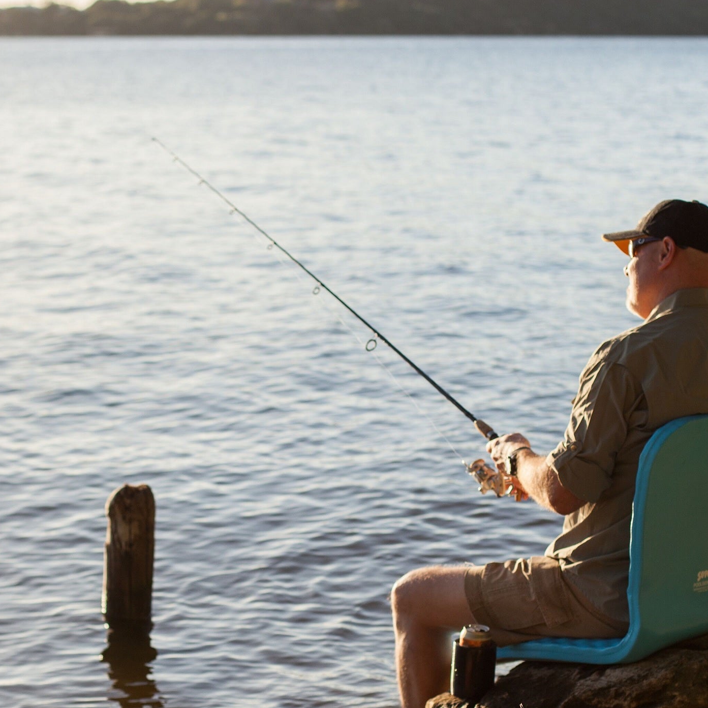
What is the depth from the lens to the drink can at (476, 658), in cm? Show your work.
Opposite edges: (477, 624), (470, 700)
Physical size across the view ≈ 24.6 cm
Apparent size = √((477 - 470)² + (700 - 624)²) = 76 px
Focal length ≈ 1200 px
Depth = focal length · physical size / apparent size = 1200 · 24.6 / 76 = 388.4 cm
